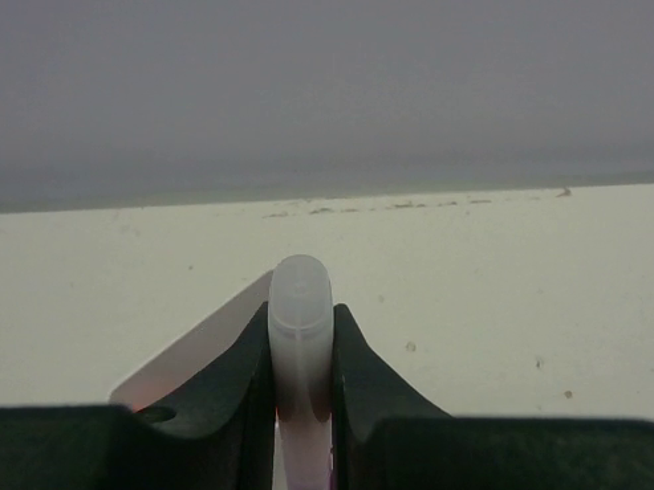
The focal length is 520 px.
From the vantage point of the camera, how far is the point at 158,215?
44.7cm

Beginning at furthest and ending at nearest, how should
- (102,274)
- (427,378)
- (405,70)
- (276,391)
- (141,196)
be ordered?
(141,196) → (405,70) → (102,274) → (427,378) → (276,391)

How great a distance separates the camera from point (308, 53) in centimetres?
40.4

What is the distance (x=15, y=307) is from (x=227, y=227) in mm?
168

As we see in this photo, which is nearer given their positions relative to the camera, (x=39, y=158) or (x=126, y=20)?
(x=126, y=20)

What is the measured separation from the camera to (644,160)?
52.8cm

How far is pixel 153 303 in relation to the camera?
1.249 feet

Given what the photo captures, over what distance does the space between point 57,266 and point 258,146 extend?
7.53 inches

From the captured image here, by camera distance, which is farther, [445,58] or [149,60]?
[445,58]

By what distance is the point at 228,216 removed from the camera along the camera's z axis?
0.45m

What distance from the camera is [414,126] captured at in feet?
1.53

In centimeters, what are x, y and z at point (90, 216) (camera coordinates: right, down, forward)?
(-20.2, -2.4, 44.3)

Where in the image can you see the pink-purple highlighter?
[300,284]

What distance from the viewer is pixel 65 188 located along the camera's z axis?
46.7 cm

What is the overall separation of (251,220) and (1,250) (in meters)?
0.20

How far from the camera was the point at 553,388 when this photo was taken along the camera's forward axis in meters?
0.34

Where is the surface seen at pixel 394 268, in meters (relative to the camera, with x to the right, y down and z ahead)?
(0.054, 0.019, 0.414)

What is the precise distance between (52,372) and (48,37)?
0.24 m
